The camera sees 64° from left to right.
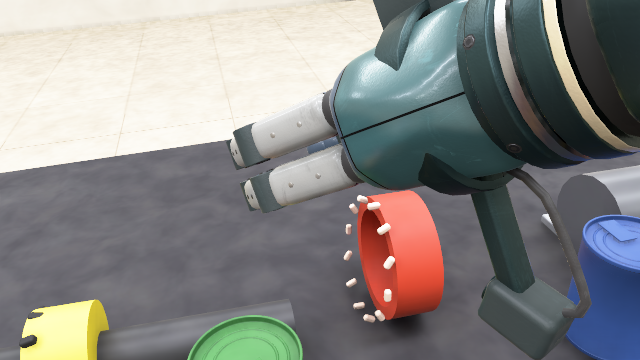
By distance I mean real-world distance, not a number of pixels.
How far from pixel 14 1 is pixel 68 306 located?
17.499 feet

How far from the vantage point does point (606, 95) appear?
0.376 feet

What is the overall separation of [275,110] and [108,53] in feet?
6.479

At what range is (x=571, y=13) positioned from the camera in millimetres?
113

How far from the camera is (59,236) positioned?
21.98 inches

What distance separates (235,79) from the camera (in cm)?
341.8

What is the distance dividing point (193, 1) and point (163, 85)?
201.5cm

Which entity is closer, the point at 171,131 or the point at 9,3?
the point at 171,131

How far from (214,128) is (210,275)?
2.332 m

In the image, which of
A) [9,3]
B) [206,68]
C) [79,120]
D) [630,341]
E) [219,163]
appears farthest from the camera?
[9,3]

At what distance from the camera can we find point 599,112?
12.3cm

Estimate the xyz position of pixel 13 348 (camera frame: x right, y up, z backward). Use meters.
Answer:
(-0.215, -0.118, -0.360)

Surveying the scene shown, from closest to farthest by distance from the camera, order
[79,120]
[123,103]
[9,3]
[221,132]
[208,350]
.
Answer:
[208,350], [221,132], [79,120], [123,103], [9,3]

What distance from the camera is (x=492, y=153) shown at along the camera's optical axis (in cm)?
14.7

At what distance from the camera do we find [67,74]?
369.7 centimetres

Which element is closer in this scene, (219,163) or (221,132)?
(219,163)

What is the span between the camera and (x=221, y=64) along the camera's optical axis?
12.200 ft

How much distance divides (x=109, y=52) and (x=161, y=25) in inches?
34.11

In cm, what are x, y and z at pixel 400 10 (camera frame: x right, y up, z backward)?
(2.7, 5.6, -17.0)

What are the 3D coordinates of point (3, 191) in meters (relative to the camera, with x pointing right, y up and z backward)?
(-0.400, -0.015, -0.650)

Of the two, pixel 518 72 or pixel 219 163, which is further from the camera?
pixel 219 163

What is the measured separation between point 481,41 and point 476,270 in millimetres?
383

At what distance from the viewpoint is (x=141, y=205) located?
60.5 cm
